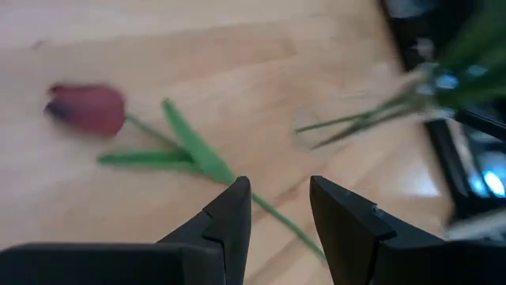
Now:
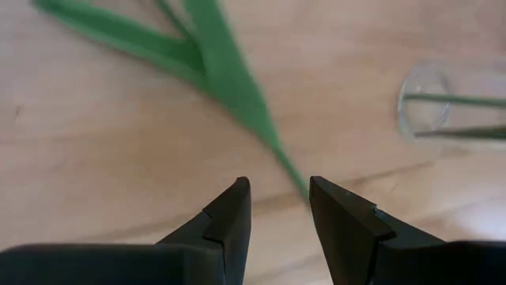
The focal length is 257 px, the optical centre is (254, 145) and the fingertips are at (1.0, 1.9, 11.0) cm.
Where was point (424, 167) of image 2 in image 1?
[325, 164]
